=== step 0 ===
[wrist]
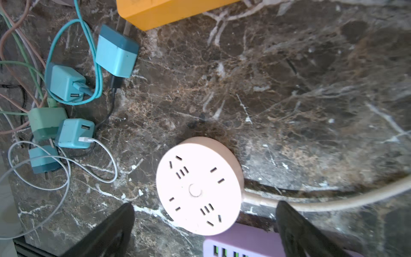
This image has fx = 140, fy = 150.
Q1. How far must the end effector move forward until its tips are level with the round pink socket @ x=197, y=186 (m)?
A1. 0.05 meters.

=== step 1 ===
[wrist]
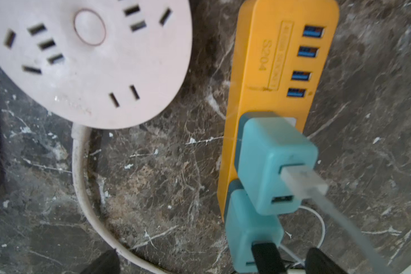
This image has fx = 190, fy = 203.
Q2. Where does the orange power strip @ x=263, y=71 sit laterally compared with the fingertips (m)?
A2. Right 0.03 meters.

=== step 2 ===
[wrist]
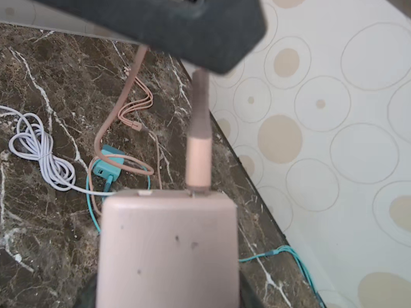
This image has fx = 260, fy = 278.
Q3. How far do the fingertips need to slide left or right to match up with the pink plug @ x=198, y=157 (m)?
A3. Right 0.01 meters.

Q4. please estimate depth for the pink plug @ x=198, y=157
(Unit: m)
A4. 0.08 meters.

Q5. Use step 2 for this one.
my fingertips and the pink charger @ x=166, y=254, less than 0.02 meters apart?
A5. No.

